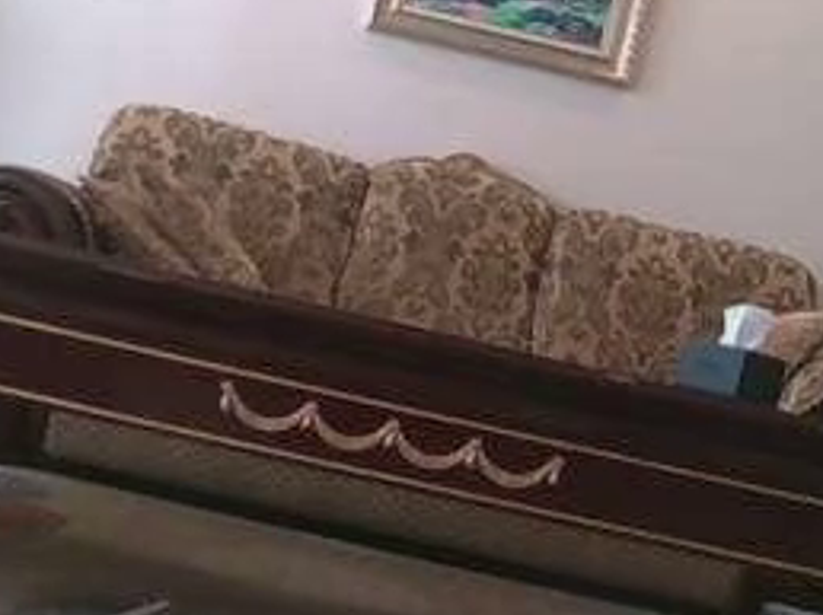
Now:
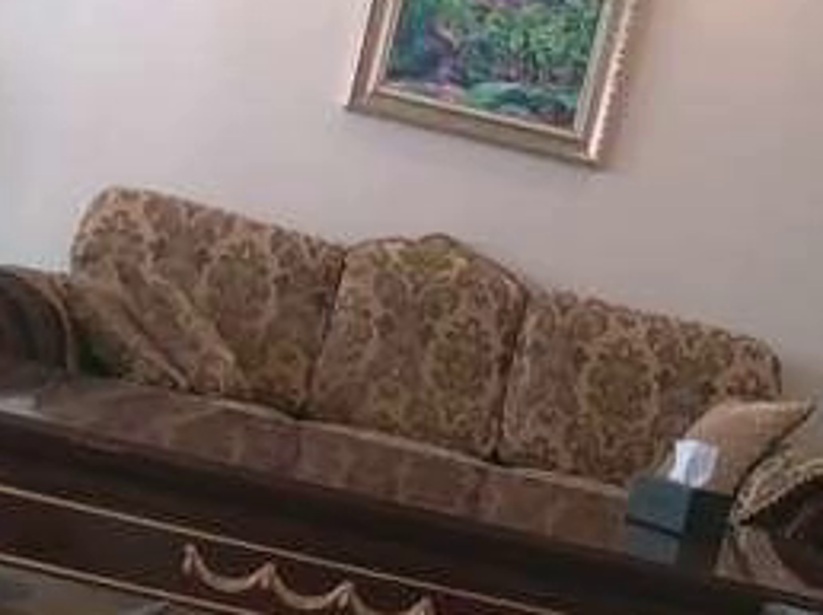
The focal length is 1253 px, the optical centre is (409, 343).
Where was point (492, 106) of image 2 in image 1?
[518, 25]
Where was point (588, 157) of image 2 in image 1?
[616, 76]
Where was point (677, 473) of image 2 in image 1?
[728, 338]
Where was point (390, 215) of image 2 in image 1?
[415, 136]
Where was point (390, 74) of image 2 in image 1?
out of view
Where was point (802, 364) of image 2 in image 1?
out of view
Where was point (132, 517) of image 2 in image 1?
[166, 354]
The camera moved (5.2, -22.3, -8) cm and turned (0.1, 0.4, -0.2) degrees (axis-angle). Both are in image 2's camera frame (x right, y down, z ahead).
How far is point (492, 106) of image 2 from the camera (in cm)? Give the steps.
Match in image 1: (518, 25)
Lens distortion: small
Without the rotation = (518, 25) rotated by (-0.1, -0.4, 0.2) degrees = (510, 28)
Disparity in y = 28 - 106 = -78 px
Pixels from centre = 28 - 343 = -315 px
Depth = (focal length * move down - pixels from centre * move ahead) / disparity = (1253 * (-22.3) - (-315) * (-8)) / (-78) = (-27941.9 - 2520) / (-78) = -30461.9 / (-78) = 390.5 cm
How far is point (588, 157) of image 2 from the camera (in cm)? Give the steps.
Match in image 1: (616, 76)
Lens distortion: small
Without the rotation = (616, 76) rotated by (-0.1, -0.4, 0.2) degrees = (608, 79)
Disparity in y = 79 - 157 = -78 px
Pixels from centre = 79 - 343 = -264 px
Depth = (focal length * move down - pixels from centre * move ahead) / disparity = (1253 * (-22.3) - (-264) * (-8)) / (-78) = (-27941.9 - 2112) / (-78) = -30053.9 / (-78) = 385.3 cm
